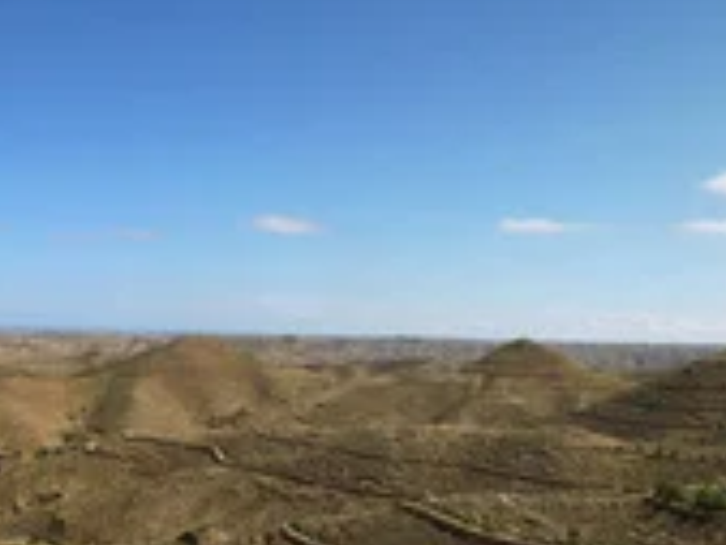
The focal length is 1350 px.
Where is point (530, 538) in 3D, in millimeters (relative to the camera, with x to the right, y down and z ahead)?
(6634, 10462, 52525)

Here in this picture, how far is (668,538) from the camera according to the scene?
161ft

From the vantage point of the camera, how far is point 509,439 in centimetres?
7815

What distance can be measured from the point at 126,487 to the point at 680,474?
33176 millimetres

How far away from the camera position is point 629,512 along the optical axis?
178ft

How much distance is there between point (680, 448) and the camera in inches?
2900

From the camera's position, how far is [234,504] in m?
71.9

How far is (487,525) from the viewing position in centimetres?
5531

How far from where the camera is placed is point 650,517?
52.8 m

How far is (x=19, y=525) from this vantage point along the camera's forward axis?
249 feet

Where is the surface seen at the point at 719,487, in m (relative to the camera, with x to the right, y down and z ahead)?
(14.65, 8.86, 53.79)

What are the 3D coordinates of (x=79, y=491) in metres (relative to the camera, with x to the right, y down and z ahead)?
(-15.96, 12.77, 82.71)

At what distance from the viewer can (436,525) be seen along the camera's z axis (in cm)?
5680
